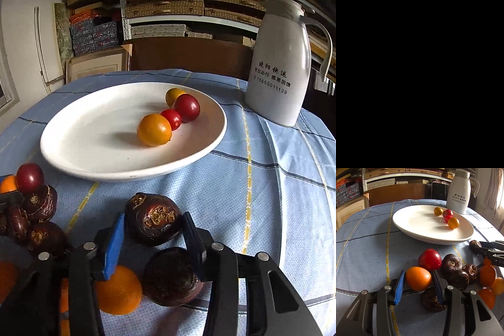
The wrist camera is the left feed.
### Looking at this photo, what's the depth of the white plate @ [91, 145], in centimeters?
19.2 centimeters

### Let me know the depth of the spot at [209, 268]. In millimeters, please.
67 millimeters

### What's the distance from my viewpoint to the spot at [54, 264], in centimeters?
5.4 centimeters

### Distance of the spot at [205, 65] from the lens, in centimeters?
88.2 centimeters

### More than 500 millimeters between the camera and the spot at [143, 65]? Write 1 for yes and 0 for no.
1

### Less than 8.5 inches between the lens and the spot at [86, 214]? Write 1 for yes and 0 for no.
1

